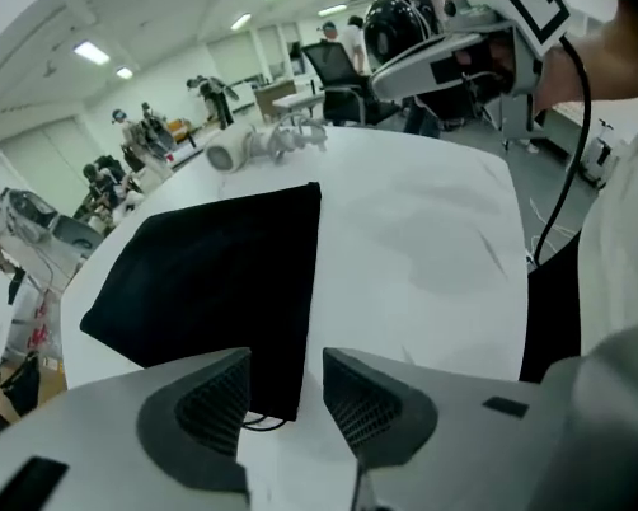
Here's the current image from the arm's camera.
Report the depth value at the surface at (140, 314). Roughly is fine. Reply in plain English. Seen from the camera, the surface at (140, 314) lies at a depth of 0.17 m.
What's the extra depth of the surface at (275, 120) beyond the surface at (240, 162)? Roughly is fine. Reply in plain English. The range offset of the surface at (275, 120) beyond the surface at (240, 162) is 3.30 m.
I need to know if the surface at (314, 398) is closer than 0.07 m to the camera. Write 1 for yes and 0 for no. 0
distance the surface at (275, 120) and the surface at (240, 162)
Roughly is fine. Reply in plain English. The Euclidean distance from the surface at (275, 120) to the surface at (240, 162) measures 4.39 m.
Please report the distance between the lens and the surface at (465, 308). Roughly is fine. Reply in plain English. The surface at (465, 308) is at a depth of 0.15 m.
